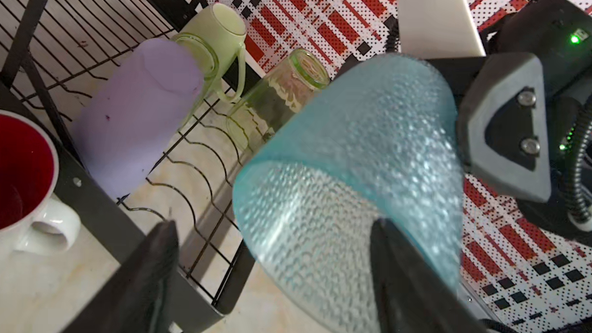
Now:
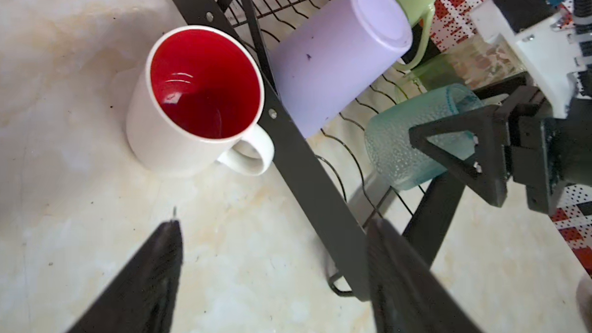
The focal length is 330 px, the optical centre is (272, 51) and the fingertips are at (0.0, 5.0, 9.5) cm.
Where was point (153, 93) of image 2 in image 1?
out of view
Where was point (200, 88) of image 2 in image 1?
out of view
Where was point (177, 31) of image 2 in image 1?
out of view
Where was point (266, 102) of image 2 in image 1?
[64, 173]
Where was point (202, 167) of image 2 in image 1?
out of view
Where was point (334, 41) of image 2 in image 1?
[130, 100]
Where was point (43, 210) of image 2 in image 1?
out of view
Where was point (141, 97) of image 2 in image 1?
out of view
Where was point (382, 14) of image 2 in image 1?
[171, 70]
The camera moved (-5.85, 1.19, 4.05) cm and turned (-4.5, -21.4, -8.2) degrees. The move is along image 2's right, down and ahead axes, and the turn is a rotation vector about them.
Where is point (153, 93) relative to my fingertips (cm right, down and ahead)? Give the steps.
Match in image 1: out of view, so can't triangulate
Estimated depth ≈ 20.2 cm
Right of the camera ≈ -7.3 cm
Down from the camera ≈ 2.4 cm
From the fingertips = (right, down, depth) - fingertips = (-7.3, 2.4, 20.2) - (0.0, 5.0, 9.5) = (-7.3, -2.6, 10.7) cm
Between the fingers? no
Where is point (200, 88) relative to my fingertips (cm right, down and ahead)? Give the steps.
Match in image 1: out of view, so can't triangulate
Estimated depth ≈ 29.1 cm
Right of the camera ≈ -6.3 cm
Down from the camera ≈ 3.1 cm
From the fingertips = (right, down, depth) - fingertips = (-6.3, 3.1, 29.1) - (0.0, 5.0, 9.5) = (-6.3, -1.9, 19.6) cm
Between the fingers? no
